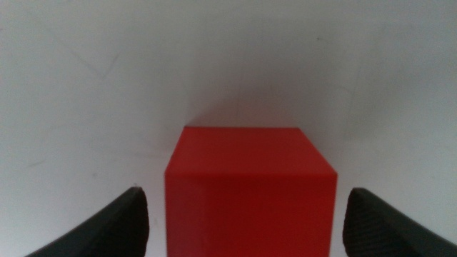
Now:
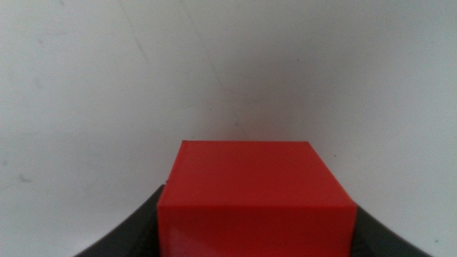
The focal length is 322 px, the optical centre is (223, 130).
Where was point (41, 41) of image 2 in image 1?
out of view
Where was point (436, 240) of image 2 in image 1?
out of view
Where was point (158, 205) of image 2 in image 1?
on the gripper
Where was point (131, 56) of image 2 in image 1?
out of view
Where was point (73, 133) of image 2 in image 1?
out of view
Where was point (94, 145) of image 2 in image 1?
out of view
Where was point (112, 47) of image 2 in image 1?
out of view
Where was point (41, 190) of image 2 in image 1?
out of view
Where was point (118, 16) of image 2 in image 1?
out of view
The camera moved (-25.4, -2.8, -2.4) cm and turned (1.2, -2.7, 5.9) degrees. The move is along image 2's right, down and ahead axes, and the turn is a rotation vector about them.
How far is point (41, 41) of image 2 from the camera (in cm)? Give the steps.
Match in image 1: out of view, so can't triangulate
Depth: about 13.6 cm
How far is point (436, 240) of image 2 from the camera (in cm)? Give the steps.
Match in image 1: out of view, so can't triangulate
Depth: about 16.1 cm
